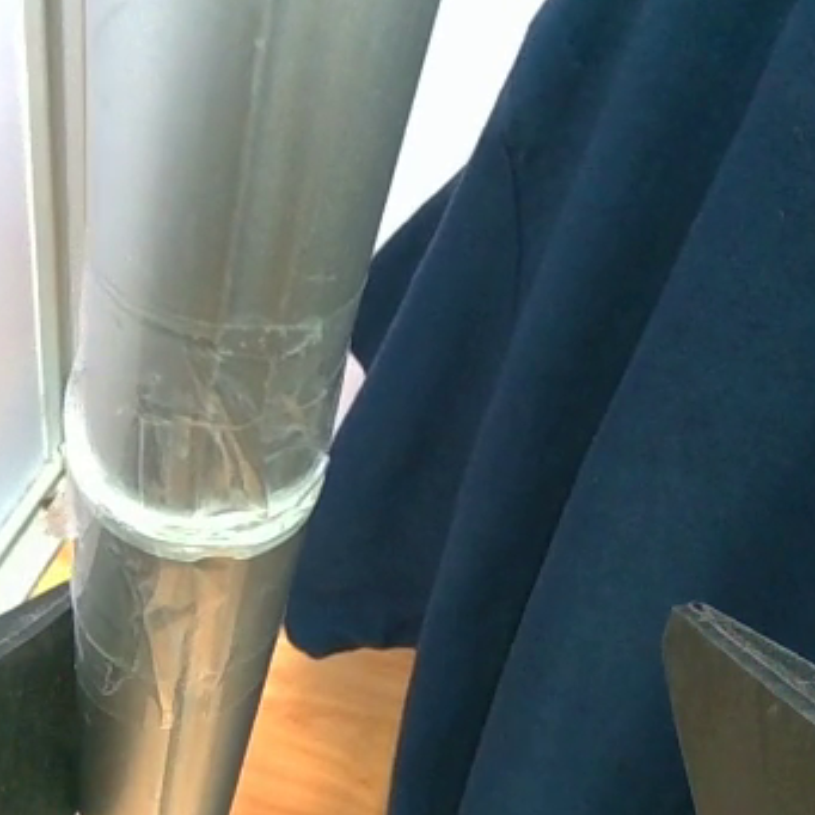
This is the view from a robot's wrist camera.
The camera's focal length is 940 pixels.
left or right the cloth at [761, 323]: Right.
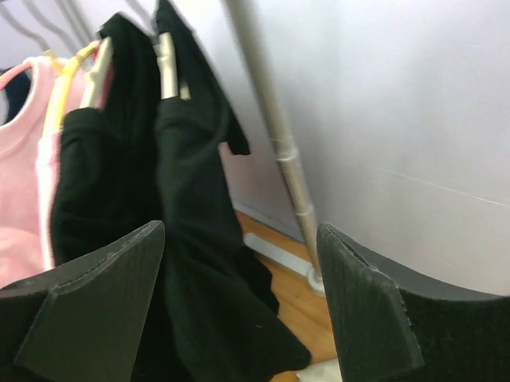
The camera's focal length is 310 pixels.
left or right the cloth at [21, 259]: Left.
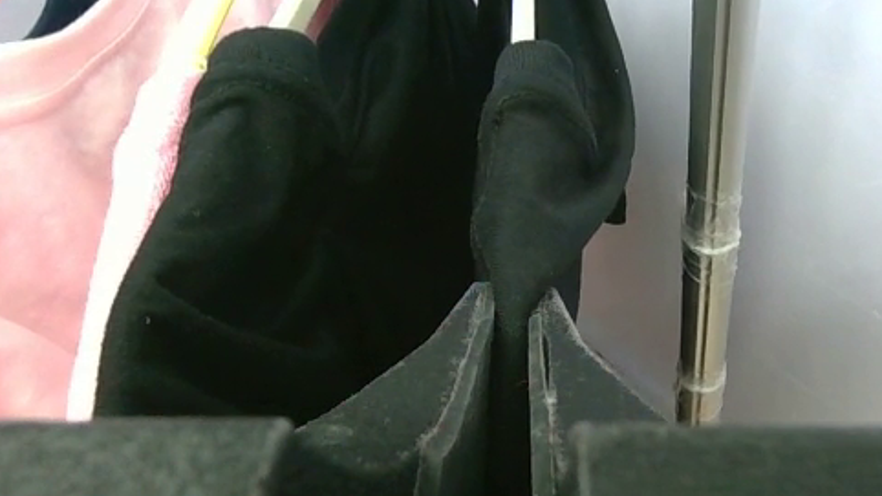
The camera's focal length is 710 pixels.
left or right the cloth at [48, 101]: Left.
